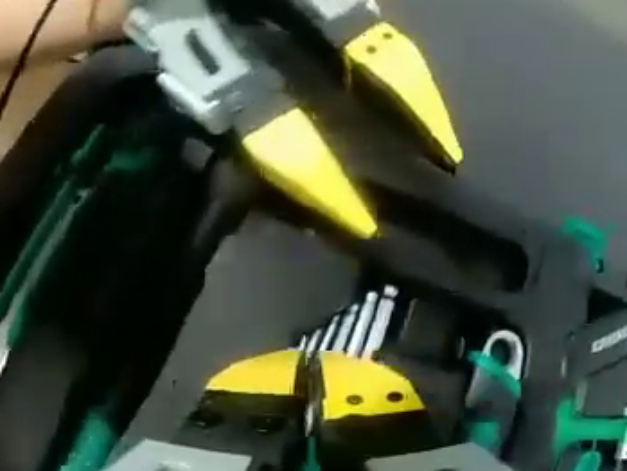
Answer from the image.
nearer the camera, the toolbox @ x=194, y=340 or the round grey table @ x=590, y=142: The toolbox
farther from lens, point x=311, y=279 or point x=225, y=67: Point x=311, y=279
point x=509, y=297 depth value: 15.6 cm
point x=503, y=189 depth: 22.2 cm
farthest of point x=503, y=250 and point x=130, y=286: Point x=503, y=250
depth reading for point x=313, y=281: 15.0 cm
